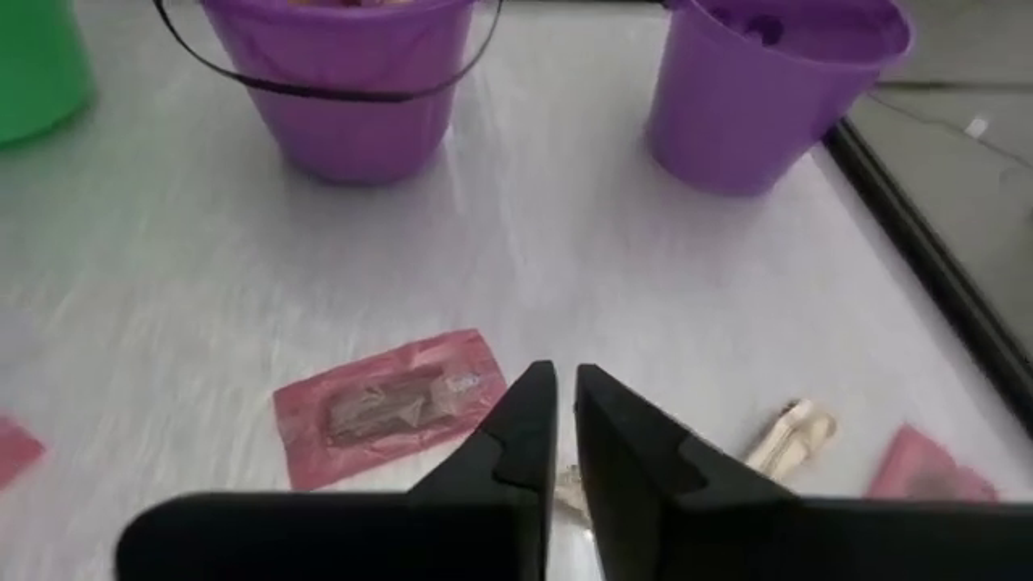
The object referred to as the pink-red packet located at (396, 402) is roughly 10.9 cm long.
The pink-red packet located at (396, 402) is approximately 5.5 cm in width.
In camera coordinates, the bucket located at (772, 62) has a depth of 28.4 cm.
